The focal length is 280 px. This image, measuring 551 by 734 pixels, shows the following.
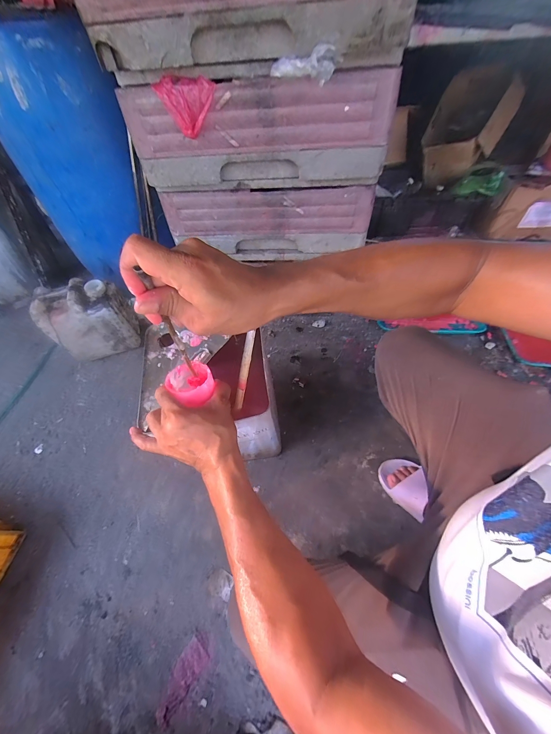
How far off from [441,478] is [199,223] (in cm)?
86.8

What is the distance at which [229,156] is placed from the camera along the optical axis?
26.14 inches

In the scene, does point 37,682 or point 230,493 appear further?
point 37,682

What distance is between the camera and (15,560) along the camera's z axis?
70.7cm

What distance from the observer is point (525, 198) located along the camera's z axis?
1014 mm

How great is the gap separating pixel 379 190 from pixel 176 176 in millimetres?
852

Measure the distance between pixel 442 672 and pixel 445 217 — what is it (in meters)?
1.424

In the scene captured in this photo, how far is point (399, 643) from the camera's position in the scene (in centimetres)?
35.9

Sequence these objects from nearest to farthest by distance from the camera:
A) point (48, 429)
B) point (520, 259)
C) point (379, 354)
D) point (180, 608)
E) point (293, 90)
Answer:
point (520, 259) → point (379, 354) → point (293, 90) → point (180, 608) → point (48, 429)

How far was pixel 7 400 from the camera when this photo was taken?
93.0cm

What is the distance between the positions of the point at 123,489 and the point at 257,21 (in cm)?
105.3

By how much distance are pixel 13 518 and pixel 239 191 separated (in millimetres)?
1060

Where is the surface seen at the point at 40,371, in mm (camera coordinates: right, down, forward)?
(-813, 16, 976)

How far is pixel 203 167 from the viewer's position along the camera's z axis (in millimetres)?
687

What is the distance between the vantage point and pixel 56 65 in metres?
0.609

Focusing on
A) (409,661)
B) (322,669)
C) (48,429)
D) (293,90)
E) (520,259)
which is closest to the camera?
(322,669)

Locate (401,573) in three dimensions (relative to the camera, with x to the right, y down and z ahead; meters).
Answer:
(0.178, 0.290, 0.396)

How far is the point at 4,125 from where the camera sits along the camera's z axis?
681 mm

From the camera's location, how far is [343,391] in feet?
2.851

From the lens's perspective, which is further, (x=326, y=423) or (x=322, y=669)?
(x=326, y=423)

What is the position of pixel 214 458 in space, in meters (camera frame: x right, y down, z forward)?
(-0.074, 0.113, 0.345)

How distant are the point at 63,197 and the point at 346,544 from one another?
47.17 inches
